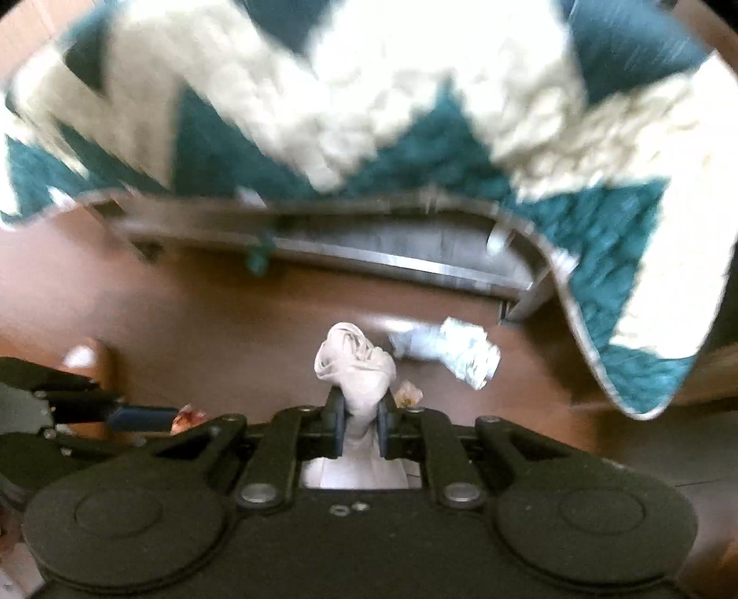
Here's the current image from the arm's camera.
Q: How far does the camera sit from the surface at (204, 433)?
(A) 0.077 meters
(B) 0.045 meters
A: A
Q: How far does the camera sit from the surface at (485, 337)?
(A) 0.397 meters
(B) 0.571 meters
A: A
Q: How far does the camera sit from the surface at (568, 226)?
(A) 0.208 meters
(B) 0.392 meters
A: A
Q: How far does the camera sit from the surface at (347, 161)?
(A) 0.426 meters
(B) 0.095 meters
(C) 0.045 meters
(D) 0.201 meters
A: D
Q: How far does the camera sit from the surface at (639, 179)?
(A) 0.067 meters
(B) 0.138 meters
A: B
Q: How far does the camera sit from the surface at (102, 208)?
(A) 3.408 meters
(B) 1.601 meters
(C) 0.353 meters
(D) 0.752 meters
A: C
